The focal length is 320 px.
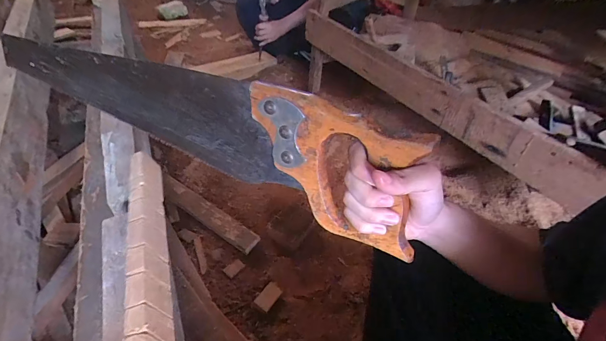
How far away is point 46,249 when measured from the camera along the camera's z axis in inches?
30.99

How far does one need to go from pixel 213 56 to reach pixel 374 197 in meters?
1.699

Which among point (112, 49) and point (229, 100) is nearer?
point (229, 100)

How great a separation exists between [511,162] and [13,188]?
994 millimetres

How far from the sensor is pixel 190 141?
13.93 inches

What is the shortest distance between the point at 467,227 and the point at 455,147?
37.84 inches

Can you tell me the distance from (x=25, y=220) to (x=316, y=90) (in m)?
1.133

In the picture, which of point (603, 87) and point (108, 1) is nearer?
point (108, 1)

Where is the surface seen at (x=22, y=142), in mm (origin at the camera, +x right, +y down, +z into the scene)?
(-549, -54, 627)

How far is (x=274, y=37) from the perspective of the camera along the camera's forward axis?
1.532m

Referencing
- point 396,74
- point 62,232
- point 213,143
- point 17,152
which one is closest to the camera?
point 213,143

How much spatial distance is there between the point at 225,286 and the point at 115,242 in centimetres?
42.6

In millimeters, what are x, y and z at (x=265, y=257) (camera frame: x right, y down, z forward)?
(-97, 225, 825)

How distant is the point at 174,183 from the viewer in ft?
3.051

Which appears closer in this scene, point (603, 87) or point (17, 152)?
point (17, 152)

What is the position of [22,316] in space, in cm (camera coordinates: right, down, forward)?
(-38.1, 19.8, 43.4)

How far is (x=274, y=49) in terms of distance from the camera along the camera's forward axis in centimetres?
158.5

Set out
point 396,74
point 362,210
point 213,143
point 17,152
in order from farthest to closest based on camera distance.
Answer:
point 396,74 > point 17,152 > point 213,143 > point 362,210

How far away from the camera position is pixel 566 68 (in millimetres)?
1616

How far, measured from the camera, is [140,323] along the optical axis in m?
0.283

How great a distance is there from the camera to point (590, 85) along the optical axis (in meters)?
1.590

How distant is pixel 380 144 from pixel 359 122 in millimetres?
25

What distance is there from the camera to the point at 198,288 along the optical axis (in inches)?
29.57
